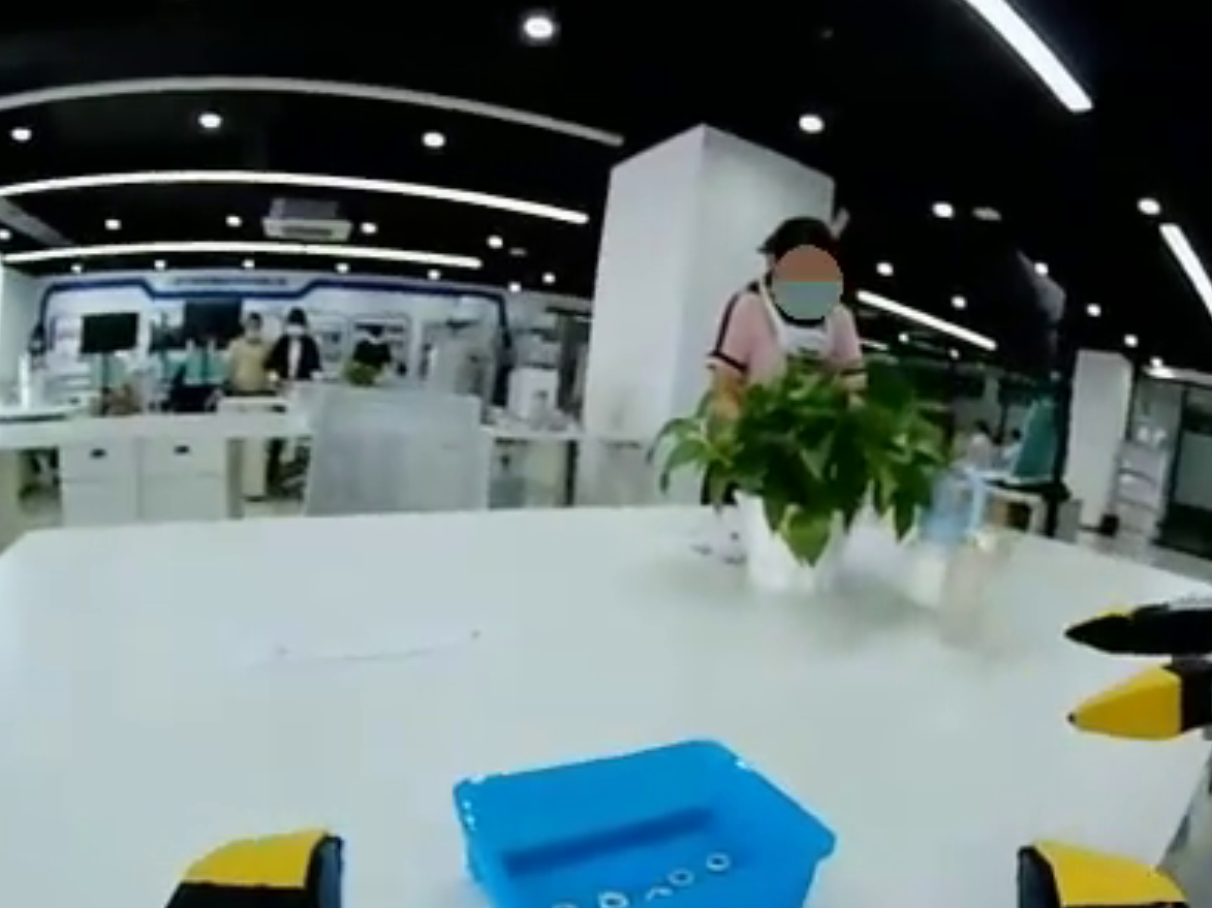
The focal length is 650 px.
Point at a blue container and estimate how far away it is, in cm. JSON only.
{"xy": [621, 869], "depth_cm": 33.4}
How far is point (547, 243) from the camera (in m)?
4.823
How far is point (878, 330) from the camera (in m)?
4.563
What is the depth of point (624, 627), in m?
0.710
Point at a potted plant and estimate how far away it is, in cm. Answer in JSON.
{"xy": [813, 450], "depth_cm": 75.1}
